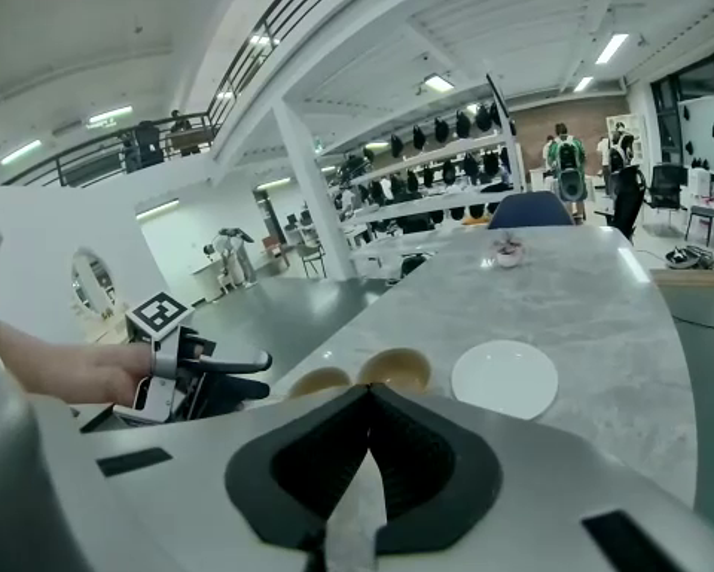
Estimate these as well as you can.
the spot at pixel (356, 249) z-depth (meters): 3.0
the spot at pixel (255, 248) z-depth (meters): 4.9
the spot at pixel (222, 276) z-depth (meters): 4.4
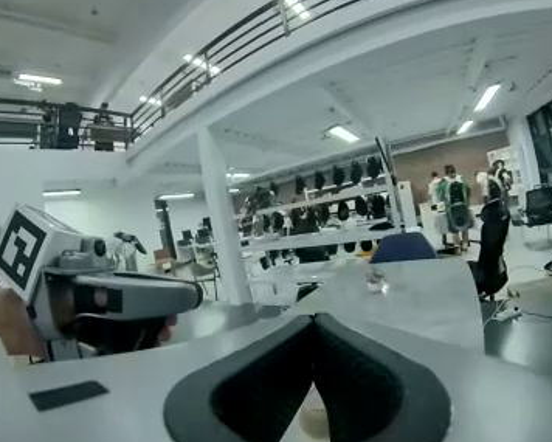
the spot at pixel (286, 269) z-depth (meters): 3.2
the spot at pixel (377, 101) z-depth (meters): 3.3
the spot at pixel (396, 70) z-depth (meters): 2.4
